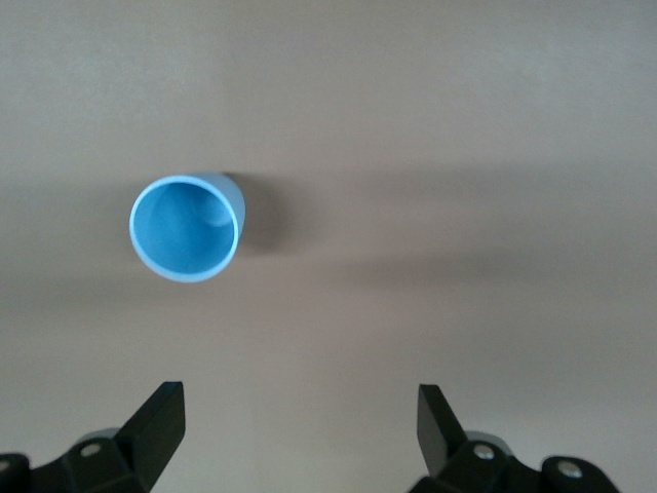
**Question:** What is the distance between the camera and the spot at (603, 111), in centimeters?
**Answer:** ~37.8 cm

**Question:** At what distance from the camera does the spot at (31, 443) appear, in centimeters?
**Answer:** ~45.9 cm

**Question:** What is the distance between the camera and the spot at (194, 69), in centimeters?
**Answer:** ~35.0 cm

**Question:** Range to the spot at (430, 76), in centimeters?
**Answer:** ~36.1 cm

**Question:** Need depth of the spot at (519, 182) from the camera. Report lengths in centimeters.
**Answer:** ~39.5 cm

